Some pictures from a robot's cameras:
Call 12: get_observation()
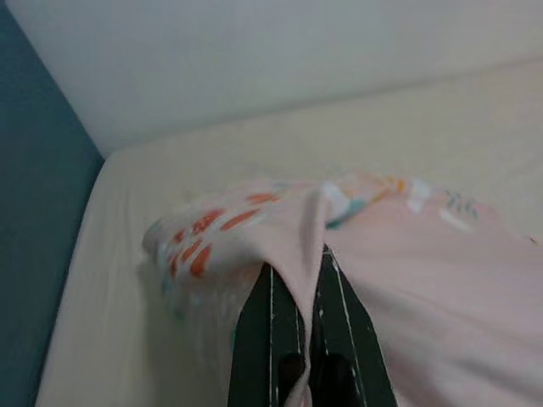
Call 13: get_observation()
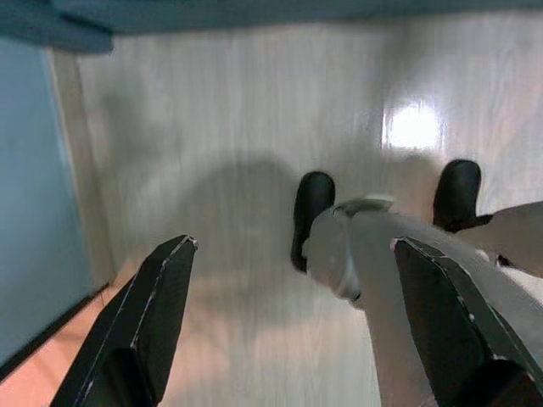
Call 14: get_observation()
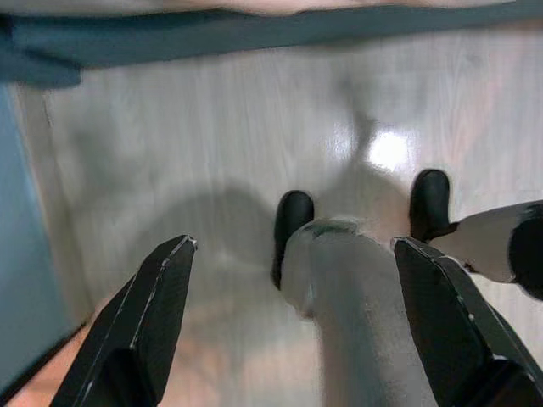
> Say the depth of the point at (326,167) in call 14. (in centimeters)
62.9 cm
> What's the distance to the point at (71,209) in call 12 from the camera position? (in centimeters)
63.6 cm
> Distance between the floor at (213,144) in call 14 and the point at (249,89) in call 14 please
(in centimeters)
11.6 cm
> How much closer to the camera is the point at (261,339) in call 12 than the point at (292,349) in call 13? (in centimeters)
64.0 cm
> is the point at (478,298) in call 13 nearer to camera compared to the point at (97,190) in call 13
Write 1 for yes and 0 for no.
1
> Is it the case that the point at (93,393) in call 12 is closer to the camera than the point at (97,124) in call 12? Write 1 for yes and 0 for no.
1
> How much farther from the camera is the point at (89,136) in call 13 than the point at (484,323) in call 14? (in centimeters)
53.2 cm
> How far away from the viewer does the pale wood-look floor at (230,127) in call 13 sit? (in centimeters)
61.7 cm
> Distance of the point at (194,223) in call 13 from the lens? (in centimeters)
65.7 cm
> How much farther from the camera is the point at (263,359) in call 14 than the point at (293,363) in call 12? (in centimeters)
61.6 cm
